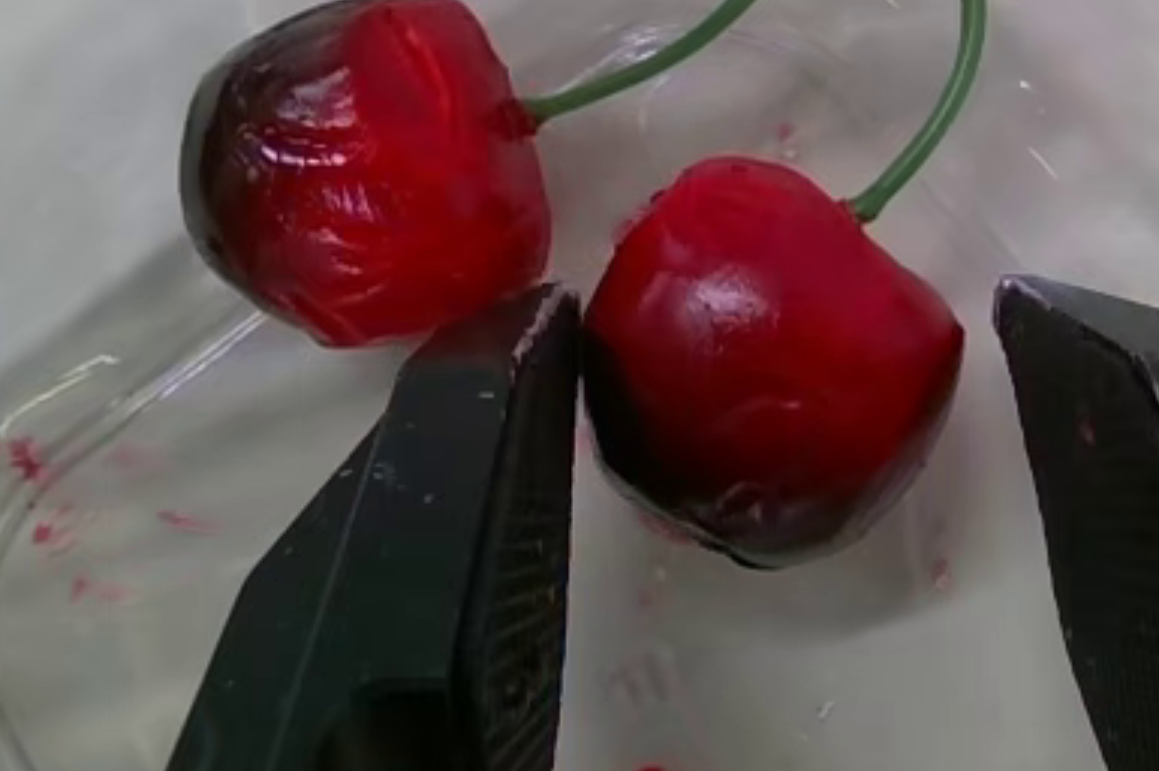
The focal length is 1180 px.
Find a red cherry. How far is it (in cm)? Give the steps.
Pixel: (362, 188)
Opposite edges: (193, 240), (523, 108)
Size in the image = √((523 − 193)² + (240 − 108)²) = 355 px
Real size ≈ 3.0 cm
Distance from the camera = focal length × real size / size in the image = 1180 × 3.0 / 355 = 10.0 cm
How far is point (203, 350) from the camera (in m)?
0.115
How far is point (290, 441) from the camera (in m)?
0.112
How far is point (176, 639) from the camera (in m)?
0.109
